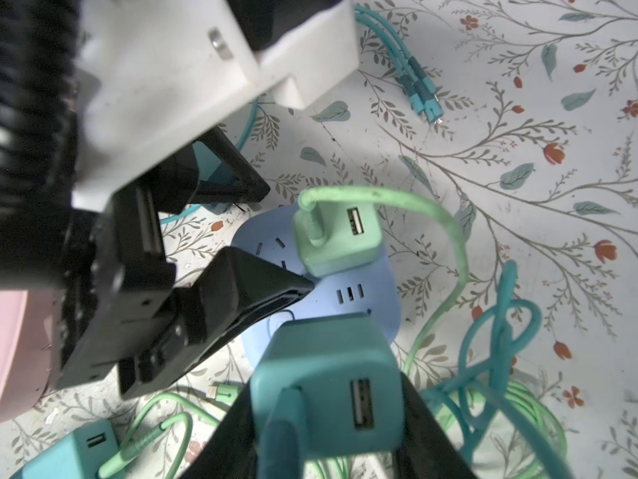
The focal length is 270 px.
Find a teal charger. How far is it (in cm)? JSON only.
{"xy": [327, 390], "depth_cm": 7.0}
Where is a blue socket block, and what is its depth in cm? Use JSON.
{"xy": [361, 290], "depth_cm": 15.3}
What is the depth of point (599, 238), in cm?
19.2
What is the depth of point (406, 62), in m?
0.214
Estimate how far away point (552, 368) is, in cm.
17.6
